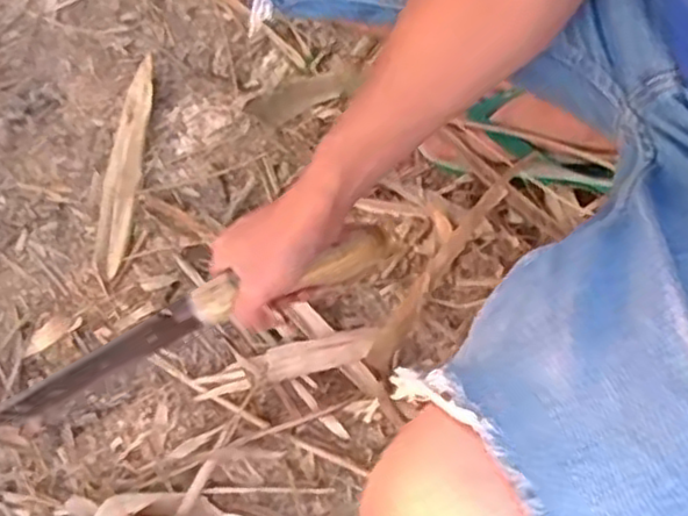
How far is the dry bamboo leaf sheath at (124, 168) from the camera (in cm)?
89.9
